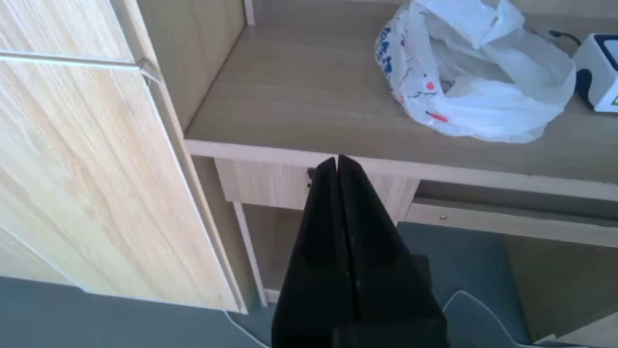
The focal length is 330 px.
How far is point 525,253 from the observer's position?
1.08 meters

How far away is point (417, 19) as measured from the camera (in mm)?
487

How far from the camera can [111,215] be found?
2.026 feet

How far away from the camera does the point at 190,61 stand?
1.431 feet

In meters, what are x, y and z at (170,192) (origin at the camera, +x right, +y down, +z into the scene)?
(-0.232, 0.031, 0.543)

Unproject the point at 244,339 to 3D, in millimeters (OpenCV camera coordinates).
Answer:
(-213, 539, 1049)

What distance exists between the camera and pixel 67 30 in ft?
1.14

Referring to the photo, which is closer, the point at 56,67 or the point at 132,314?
the point at 56,67

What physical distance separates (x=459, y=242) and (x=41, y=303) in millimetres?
1516

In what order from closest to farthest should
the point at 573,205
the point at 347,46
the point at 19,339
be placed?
the point at 573,205 < the point at 347,46 < the point at 19,339

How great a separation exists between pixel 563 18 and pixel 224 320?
1228mm

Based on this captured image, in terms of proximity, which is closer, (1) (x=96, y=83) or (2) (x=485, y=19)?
(1) (x=96, y=83)

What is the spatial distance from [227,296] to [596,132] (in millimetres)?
861

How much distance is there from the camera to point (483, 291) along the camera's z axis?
110.3 centimetres

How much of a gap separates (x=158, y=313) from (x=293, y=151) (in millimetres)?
962

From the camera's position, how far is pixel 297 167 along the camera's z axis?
475mm

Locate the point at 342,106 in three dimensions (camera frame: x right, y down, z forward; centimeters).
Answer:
(5.0, -10.0, 49.9)

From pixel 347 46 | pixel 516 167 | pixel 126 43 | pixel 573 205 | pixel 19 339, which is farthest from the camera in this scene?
pixel 19 339

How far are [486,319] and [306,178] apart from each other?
0.92 m

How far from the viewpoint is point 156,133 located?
0.44 meters

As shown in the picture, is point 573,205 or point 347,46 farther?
point 347,46

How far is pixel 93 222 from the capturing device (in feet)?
2.10

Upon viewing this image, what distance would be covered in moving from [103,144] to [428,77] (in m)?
0.46
